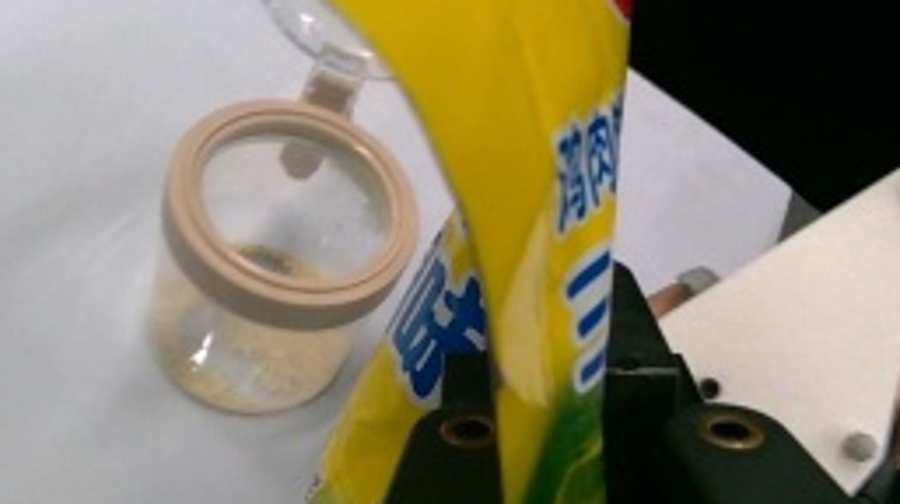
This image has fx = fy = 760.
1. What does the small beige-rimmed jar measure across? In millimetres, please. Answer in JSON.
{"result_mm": 72}
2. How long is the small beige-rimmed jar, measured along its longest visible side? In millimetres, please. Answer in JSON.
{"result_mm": 124}
